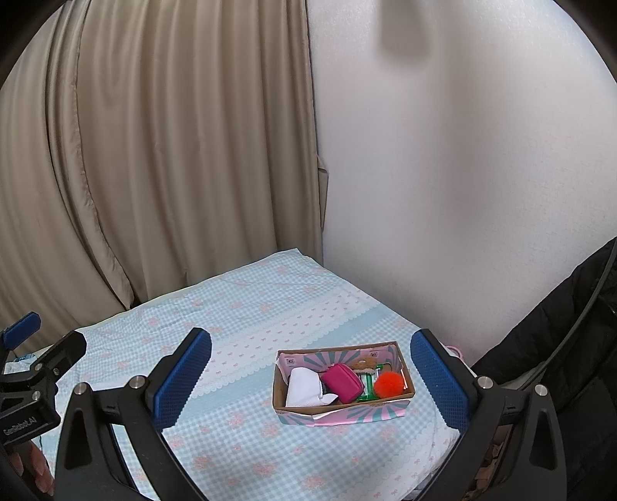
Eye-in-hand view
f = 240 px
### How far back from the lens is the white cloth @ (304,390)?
49.3 centimetres

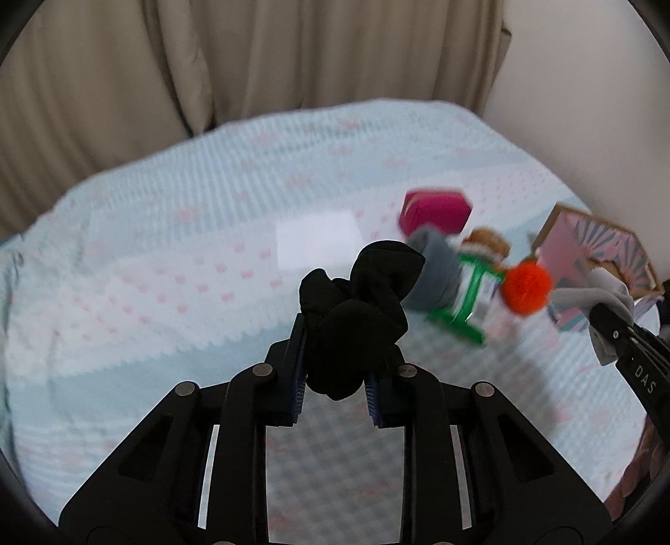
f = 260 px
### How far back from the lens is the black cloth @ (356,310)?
8.4 centimetres

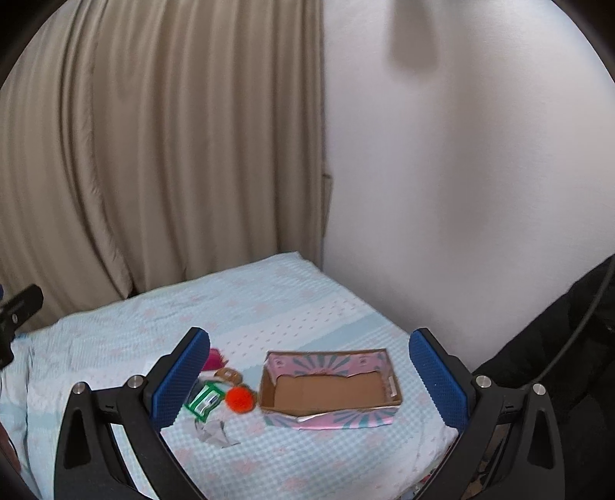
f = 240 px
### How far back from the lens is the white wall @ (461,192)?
58.4 centimetres

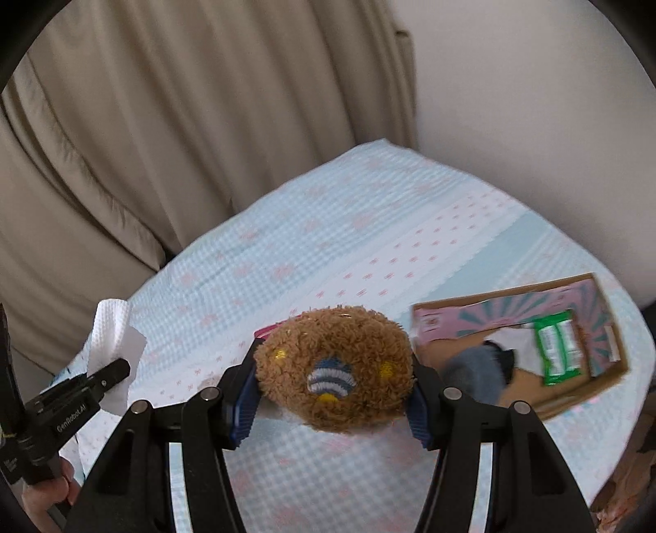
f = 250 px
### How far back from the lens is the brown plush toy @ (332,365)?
8.6 centimetres

